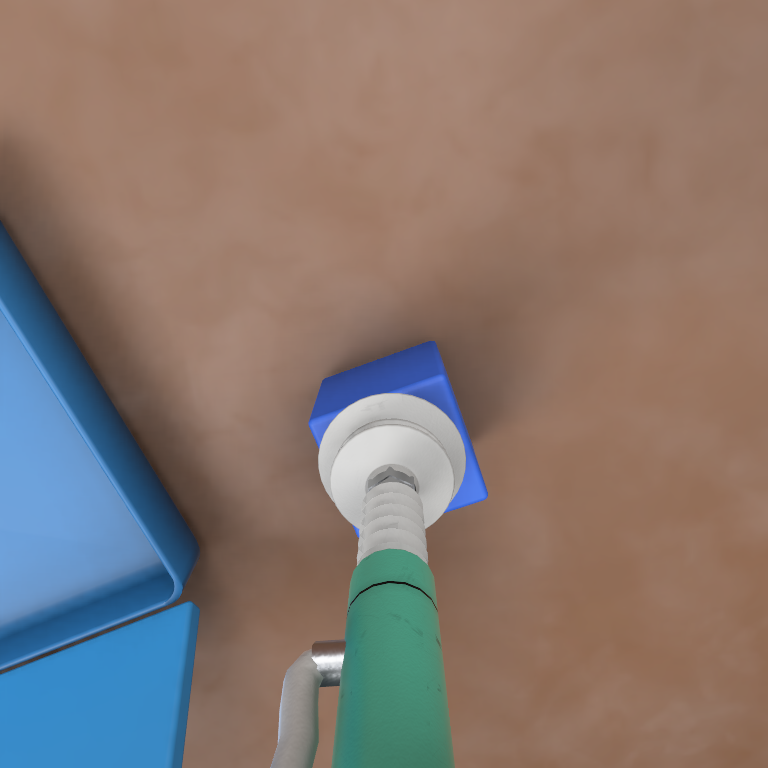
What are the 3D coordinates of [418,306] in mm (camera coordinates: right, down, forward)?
(13, -30, 239)

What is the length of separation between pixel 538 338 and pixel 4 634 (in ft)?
0.881

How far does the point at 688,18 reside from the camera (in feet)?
0.685

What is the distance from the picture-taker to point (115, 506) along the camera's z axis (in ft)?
0.863

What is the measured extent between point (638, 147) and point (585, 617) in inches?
7.89

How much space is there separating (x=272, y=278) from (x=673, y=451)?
0.177 meters

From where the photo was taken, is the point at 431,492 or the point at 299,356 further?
the point at 299,356

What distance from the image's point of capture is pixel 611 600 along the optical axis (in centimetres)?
28.0

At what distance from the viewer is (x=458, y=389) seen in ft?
0.818

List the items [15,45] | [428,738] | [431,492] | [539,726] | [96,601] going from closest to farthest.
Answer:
[428,738]
[431,492]
[15,45]
[96,601]
[539,726]

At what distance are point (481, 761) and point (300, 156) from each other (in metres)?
0.294

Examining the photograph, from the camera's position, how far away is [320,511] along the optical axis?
26.7 cm

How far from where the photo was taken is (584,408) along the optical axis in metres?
0.252

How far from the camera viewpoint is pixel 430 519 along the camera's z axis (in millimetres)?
179

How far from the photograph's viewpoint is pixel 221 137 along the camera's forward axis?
0.221m

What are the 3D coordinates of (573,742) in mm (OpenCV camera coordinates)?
(93, 176, 306)

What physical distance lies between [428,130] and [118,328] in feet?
0.457

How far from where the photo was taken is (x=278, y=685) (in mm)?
296

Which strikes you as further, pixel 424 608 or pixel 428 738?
pixel 424 608

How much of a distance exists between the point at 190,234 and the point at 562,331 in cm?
14.6

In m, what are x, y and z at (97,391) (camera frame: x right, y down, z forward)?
(-0.111, 0.003, 0.240)

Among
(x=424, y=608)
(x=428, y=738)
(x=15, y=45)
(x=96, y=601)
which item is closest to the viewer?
(x=428, y=738)

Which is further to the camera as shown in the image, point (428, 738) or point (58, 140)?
point (58, 140)
